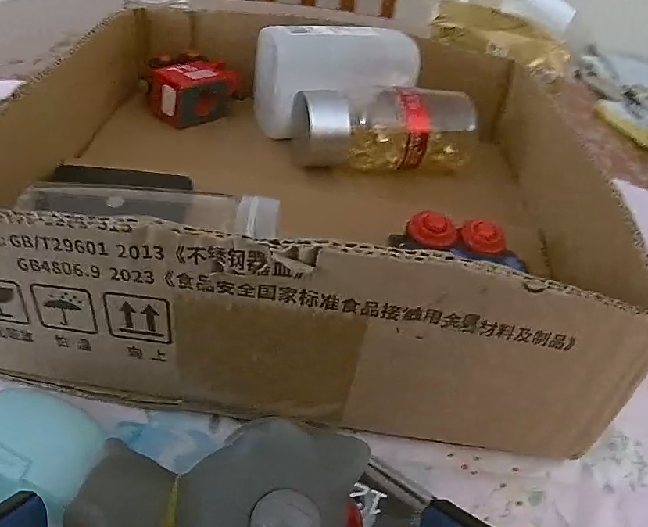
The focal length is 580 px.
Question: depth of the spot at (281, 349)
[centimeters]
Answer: Estimated at 16.8 cm.

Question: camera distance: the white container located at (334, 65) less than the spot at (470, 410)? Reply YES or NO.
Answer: NO

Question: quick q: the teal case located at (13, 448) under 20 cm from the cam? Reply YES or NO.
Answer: YES

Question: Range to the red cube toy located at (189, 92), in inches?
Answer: About 12.2 in from the camera.

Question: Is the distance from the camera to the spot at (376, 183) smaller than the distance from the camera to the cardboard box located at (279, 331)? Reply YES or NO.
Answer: NO

